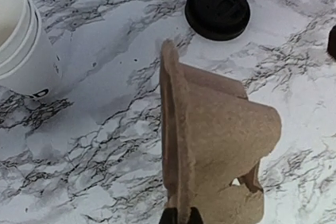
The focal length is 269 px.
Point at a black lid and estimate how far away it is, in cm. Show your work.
Position in the image: (218, 10)
Edges: (185, 3), (249, 19)
Apparent size = sqrt((249 - 185)^2 + (19 - 3)^2) = 66 px
Actual size: about 8.7 cm
Distance = focal length * actual size / apparent size = 269 * 8.7 / 66 = 35.5 cm
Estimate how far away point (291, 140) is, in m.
0.314
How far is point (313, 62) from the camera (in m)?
0.355
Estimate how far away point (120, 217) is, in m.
0.266
